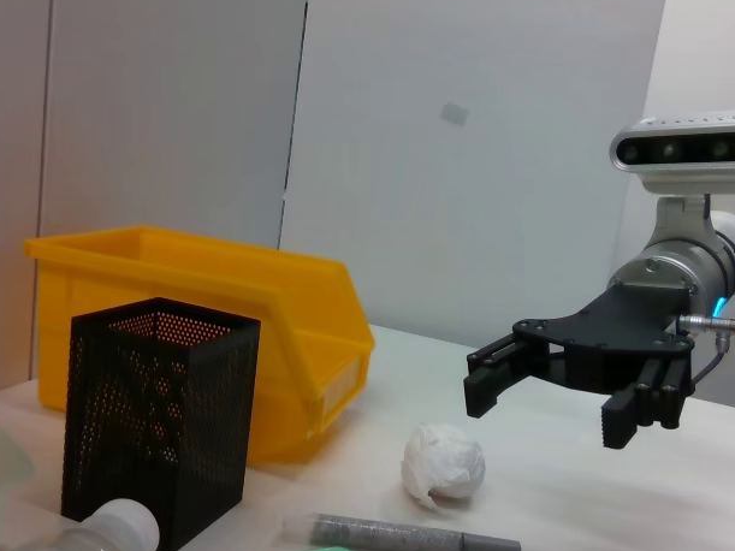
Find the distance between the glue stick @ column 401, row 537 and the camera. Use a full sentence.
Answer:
The estimated depth of the glue stick @ column 401, row 537 from the camera is 39.7 centimeters.
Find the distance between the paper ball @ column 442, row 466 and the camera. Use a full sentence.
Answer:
The estimated depth of the paper ball @ column 442, row 466 from the camera is 44.4 centimeters.
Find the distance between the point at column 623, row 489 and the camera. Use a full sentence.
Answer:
The estimated depth of the point at column 623, row 489 from the camera is 52.7 centimeters.
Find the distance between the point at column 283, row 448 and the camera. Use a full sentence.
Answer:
The estimated depth of the point at column 283, row 448 from the camera is 47.2 centimeters.
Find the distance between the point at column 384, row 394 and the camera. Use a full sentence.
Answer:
The estimated depth of the point at column 384, row 394 from the camera is 65.4 centimeters.
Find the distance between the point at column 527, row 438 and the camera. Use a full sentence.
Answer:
The estimated depth of the point at column 527, row 438 from the camera is 59.5 centimeters.
